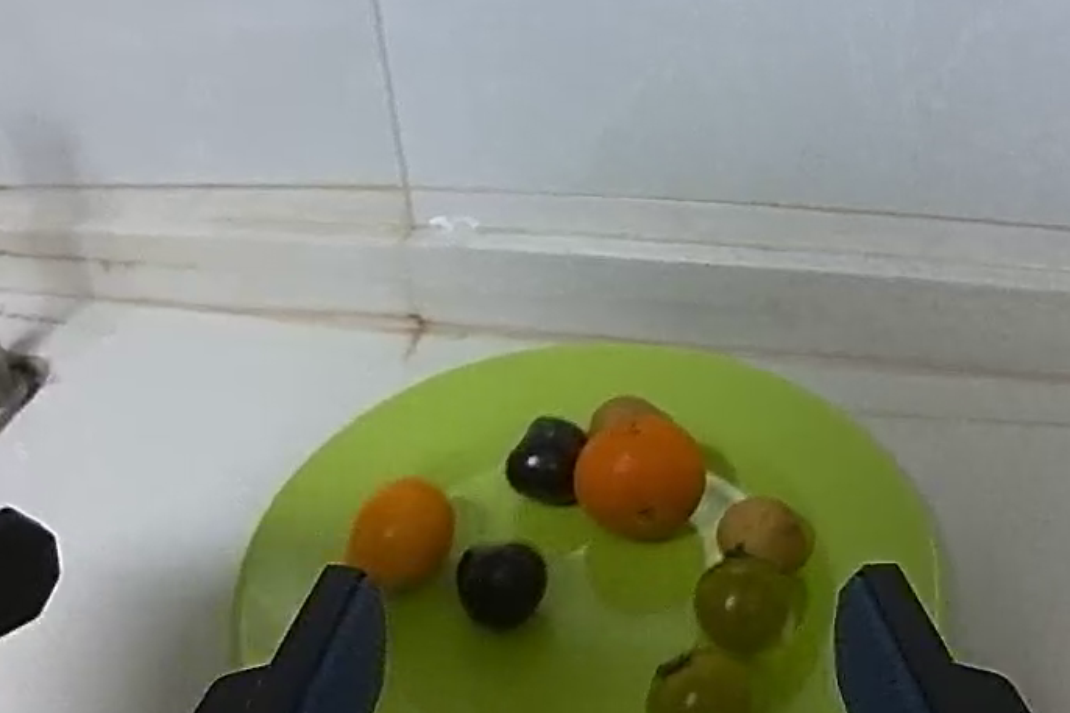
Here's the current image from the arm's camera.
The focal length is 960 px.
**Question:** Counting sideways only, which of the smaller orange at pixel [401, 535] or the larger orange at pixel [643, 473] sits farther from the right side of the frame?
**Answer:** the smaller orange

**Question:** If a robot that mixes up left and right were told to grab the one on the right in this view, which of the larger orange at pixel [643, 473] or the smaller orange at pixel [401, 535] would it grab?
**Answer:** the smaller orange

